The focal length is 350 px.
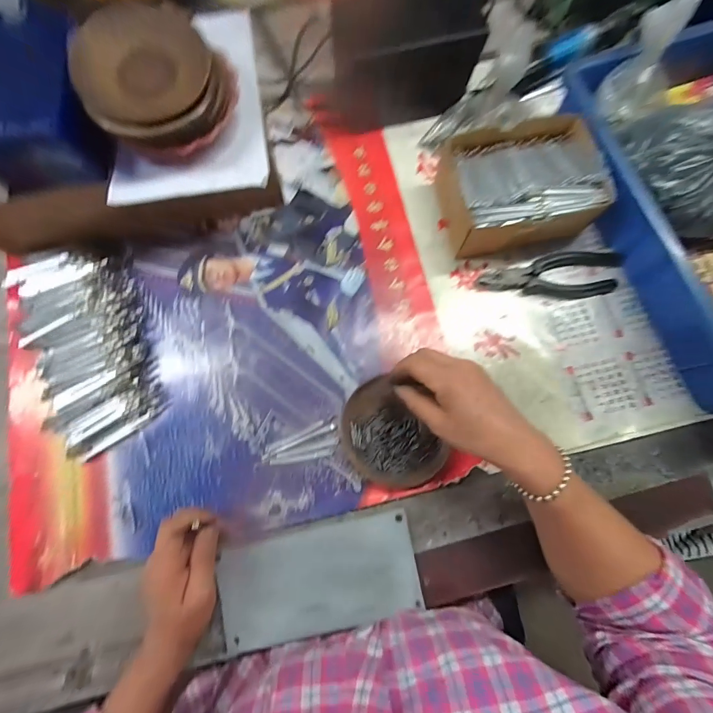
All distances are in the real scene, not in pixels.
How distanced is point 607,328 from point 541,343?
8.1cm

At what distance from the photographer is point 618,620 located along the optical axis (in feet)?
0.932

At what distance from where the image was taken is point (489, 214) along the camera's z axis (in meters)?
0.375

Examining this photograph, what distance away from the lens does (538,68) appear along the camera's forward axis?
17.91 inches

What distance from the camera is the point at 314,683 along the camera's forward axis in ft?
0.795

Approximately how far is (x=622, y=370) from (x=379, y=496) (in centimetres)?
31.2

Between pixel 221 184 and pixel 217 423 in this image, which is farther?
pixel 217 423

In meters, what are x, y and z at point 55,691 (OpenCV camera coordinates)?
(-0.289, 0.321, 0.336)

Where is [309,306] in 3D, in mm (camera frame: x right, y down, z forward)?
(-57, -61, 425)

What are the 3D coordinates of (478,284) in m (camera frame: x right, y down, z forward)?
(0.147, -0.087, 0.423)

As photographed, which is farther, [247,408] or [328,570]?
[247,408]

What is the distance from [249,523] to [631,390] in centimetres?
44.6

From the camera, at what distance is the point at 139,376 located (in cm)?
39.9

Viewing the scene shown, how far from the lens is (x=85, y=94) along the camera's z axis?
30.4 centimetres

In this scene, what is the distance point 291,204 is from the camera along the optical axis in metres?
0.452

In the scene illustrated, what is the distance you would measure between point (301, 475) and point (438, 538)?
0.159 metres

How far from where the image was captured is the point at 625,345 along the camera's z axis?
407 millimetres

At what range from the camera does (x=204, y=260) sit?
0.437 meters

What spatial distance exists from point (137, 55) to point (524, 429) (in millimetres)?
476

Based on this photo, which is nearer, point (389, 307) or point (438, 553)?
point (438, 553)

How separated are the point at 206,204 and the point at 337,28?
266 millimetres
